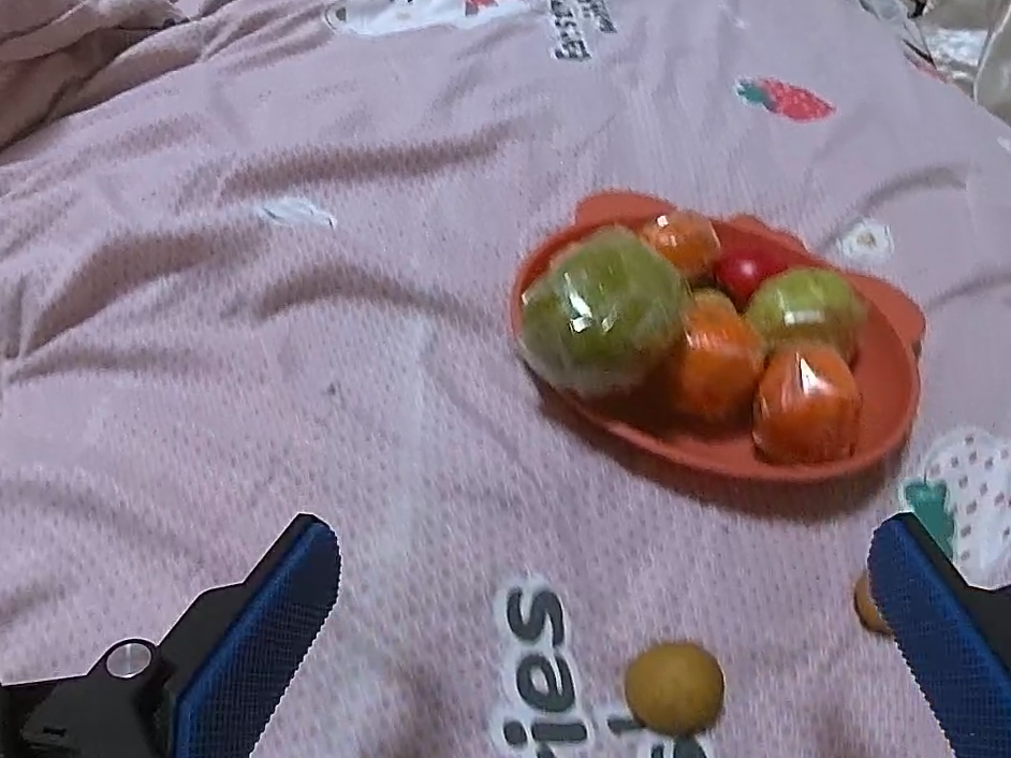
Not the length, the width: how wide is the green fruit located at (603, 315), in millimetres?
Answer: 42 mm
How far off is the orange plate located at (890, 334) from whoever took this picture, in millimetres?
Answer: 249 mm
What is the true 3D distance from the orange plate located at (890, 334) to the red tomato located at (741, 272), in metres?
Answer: 0.067 m
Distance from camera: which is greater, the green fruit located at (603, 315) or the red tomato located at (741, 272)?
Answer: the red tomato
